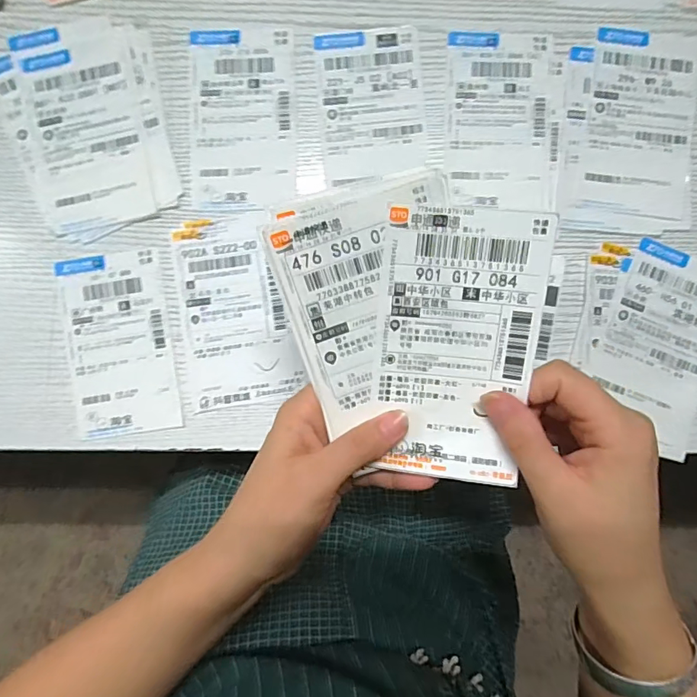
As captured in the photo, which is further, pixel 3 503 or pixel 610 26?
pixel 3 503

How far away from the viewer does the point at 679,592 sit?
39.44 inches

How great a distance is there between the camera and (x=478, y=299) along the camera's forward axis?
223mm

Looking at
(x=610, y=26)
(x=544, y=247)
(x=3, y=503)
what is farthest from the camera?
(x=3, y=503)

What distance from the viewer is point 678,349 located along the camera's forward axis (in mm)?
334

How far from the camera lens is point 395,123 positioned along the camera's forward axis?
33.8 centimetres

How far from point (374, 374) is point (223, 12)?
0.968ft

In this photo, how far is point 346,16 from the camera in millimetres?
340

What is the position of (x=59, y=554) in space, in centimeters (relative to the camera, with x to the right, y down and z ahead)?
(-59.8, 42.6, 97.8)

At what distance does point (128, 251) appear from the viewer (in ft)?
1.12

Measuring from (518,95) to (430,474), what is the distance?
27.6cm

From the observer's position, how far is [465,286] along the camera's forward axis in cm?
22.2

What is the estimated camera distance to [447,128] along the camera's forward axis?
0.34 meters

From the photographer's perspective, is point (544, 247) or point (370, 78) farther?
point (370, 78)

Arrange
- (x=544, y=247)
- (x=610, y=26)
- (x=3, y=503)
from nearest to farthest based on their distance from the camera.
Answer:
1. (x=544, y=247)
2. (x=610, y=26)
3. (x=3, y=503)

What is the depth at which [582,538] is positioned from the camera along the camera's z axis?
0.21m

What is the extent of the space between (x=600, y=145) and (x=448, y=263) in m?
0.20

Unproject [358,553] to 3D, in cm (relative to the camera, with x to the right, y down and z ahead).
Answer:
(0.8, 16.5, 38.0)

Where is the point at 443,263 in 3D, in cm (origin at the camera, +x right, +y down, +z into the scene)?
(4.4, -4.0, 22.1)

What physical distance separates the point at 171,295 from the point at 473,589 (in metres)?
0.34

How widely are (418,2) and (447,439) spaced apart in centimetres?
31.0

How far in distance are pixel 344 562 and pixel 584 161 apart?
349 mm

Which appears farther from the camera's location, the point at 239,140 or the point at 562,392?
the point at 239,140
